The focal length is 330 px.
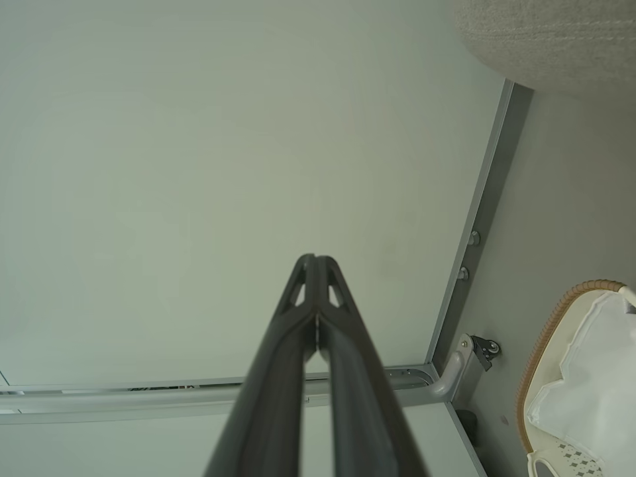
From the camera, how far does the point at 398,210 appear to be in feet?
2.261

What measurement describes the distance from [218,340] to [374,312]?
40.0 cm

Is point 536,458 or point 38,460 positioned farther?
point 38,460

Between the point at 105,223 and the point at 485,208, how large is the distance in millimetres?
820

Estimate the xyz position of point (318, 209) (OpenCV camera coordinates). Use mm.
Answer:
(1, -59, 668)

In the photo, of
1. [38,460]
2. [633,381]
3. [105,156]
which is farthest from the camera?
[38,460]

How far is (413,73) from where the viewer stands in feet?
1.843

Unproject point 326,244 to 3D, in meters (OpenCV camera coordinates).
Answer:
(0.019, 0.013, 0.710)

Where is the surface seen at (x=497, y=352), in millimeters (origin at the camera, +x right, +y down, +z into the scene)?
(394, 251, 715)

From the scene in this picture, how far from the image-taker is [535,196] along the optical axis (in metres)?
0.621

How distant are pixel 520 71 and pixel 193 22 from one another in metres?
0.470

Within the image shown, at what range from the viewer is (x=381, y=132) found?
0.606 m

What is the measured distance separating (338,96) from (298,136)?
9.8cm

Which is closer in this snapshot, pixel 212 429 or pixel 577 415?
pixel 577 415

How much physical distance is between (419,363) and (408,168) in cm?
58.5

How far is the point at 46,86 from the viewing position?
49.2cm

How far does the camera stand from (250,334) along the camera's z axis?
2.660ft

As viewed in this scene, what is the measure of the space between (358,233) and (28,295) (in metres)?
0.733

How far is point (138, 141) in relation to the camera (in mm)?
558

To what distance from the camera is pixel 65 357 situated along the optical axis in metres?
0.765

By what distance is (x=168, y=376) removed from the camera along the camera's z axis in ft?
2.776

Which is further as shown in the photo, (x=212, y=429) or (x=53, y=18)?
(x=212, y=429)

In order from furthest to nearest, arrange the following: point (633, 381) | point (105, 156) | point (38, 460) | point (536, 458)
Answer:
point (38, 460)
point (105, 156)
point (536, 458)
point (633, 381)
